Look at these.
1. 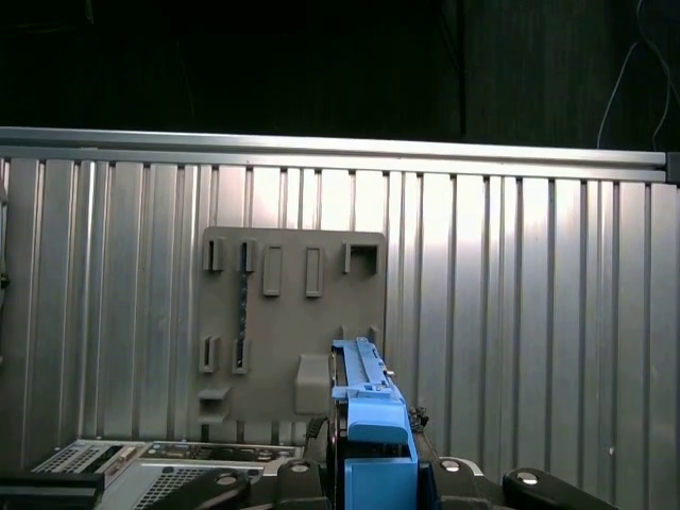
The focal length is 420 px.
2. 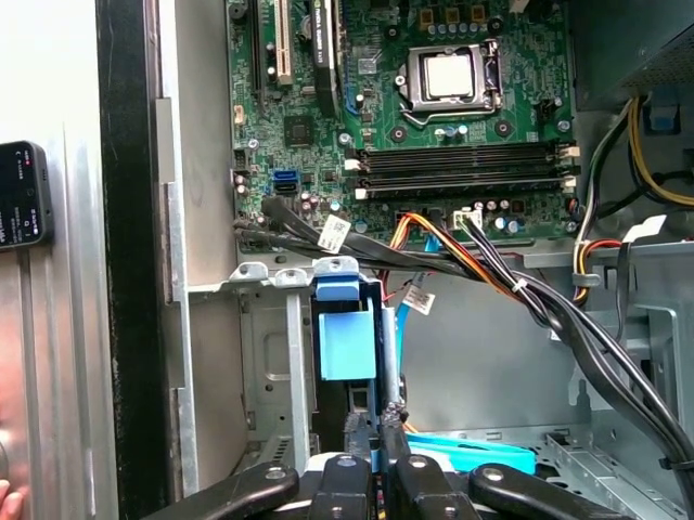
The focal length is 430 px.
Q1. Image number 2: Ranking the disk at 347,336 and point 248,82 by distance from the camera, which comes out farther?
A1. point 248,82

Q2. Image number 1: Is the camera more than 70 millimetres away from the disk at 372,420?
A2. yes

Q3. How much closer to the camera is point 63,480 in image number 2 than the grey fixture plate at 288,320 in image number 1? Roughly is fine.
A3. 141 millimetres

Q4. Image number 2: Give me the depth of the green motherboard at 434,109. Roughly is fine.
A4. around 305 millimetres

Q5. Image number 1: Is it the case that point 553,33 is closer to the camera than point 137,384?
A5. no

